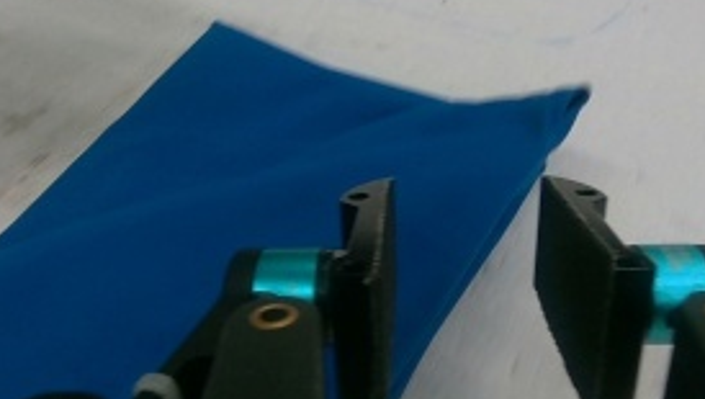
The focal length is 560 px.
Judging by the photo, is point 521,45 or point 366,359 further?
point 521,45

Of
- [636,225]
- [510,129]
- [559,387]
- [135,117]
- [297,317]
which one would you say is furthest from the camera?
[135,117]

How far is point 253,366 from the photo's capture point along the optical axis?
0.204ft

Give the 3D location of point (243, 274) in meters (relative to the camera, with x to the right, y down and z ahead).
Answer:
(-0.016, 0.011, 0.086)

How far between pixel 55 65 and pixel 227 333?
262 millimetres

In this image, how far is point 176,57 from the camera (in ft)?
0.889

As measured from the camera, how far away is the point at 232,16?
282mm

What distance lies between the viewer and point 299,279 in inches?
3.29

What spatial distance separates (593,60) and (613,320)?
0.167 meters

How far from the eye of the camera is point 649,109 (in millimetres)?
196

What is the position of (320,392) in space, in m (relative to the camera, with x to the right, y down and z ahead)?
(-0.003, 0.020, 0.057)

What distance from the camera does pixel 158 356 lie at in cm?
17.7

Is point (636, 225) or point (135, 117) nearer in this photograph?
point (636, 225)

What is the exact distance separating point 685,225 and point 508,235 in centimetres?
5.6

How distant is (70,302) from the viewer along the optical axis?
0.635 feet

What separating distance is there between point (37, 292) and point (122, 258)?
0.030 metres

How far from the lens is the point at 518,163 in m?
0.184
